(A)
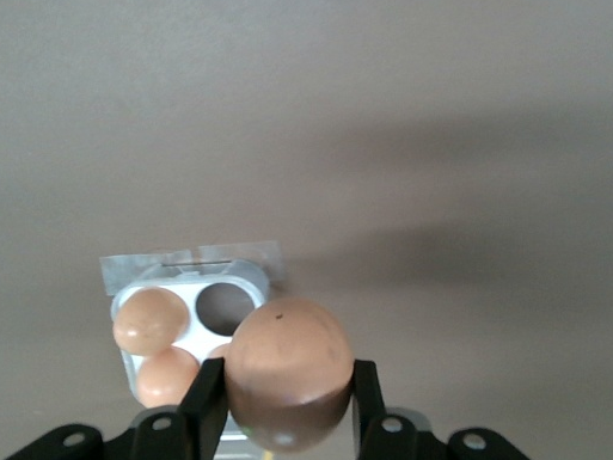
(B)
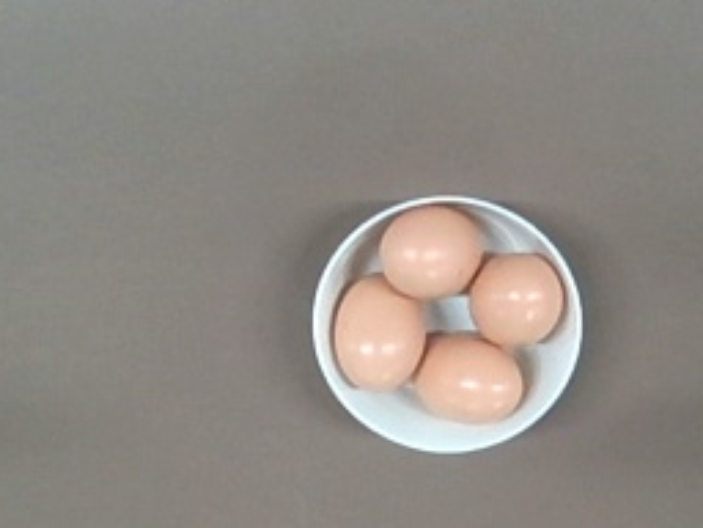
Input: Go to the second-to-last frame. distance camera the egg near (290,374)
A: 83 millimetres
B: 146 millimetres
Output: B
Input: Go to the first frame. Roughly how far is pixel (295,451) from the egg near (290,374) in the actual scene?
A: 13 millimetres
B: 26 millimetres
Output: B
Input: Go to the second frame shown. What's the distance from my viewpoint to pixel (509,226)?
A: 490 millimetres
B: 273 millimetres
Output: A
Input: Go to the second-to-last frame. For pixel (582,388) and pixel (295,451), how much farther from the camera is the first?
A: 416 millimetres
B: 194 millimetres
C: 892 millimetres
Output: B
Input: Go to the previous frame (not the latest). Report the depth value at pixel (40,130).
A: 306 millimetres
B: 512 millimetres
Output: A
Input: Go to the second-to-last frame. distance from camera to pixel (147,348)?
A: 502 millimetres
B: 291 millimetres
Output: B
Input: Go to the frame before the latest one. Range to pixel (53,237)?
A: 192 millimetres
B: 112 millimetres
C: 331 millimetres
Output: C
